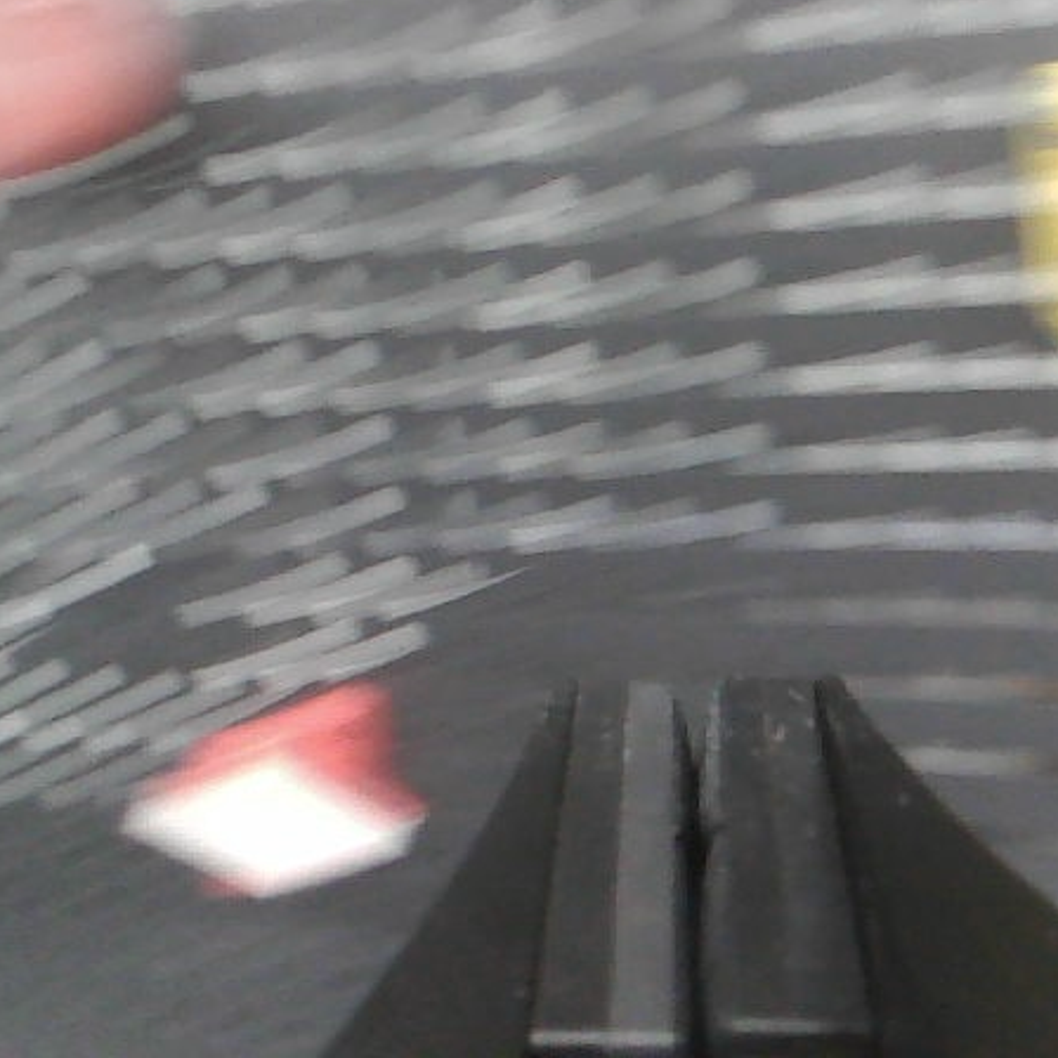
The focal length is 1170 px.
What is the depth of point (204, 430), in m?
0.262
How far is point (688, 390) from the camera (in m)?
0.229
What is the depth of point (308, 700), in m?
0.277
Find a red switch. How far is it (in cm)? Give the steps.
Position in the image: (286, 799)
Edge pixels: (243, 725), (297, 886)
Span in the image = √((297 − 243)² + (886 − 725)²) = 170 px
Physical span ≈ 4.4 cm
Distance = focal length × physical span ÷ span in the image = 1170 × 4.4 ÷ 170 = 30.3 cm
